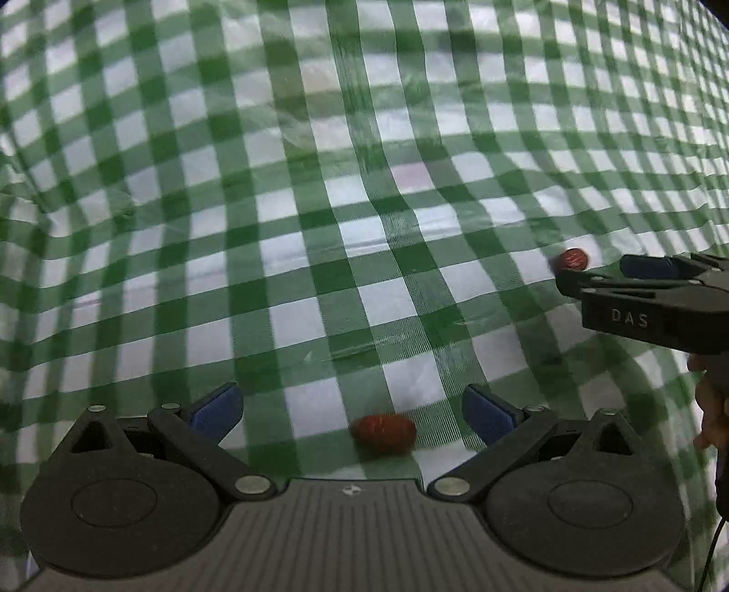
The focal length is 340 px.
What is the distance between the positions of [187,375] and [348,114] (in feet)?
0.83

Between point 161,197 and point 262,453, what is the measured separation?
0.24 metres

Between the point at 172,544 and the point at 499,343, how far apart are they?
0.21 m

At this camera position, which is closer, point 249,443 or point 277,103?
point 249,443

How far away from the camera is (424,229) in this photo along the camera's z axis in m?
0.26

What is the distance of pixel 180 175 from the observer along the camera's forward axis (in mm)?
266

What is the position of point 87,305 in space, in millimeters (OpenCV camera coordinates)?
(-231, 2, 227)

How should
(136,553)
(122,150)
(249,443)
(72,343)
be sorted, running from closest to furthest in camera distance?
(136,553) < (249,443) < (72,343) < (122,150)

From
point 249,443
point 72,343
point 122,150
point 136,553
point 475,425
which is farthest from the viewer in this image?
point 122,150

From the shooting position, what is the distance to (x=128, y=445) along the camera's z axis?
0.212ft

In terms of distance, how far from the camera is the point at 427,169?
29.0 cm

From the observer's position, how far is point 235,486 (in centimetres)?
5.8

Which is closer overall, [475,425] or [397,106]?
[475,425]

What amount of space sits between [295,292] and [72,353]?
0.643 feet

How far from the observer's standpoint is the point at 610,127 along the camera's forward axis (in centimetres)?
29.0

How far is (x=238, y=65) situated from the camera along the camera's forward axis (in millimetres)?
232

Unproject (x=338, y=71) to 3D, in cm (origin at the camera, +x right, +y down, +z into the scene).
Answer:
(-1.4, -21.0, 25.5)

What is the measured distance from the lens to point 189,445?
71 millimetres

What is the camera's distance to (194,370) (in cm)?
20.0

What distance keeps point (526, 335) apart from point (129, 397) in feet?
0.89

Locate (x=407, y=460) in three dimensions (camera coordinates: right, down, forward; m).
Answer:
(0.029, 0.086, 0.169)

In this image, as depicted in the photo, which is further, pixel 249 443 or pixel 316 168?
pixel 316 168

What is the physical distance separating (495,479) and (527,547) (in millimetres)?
22
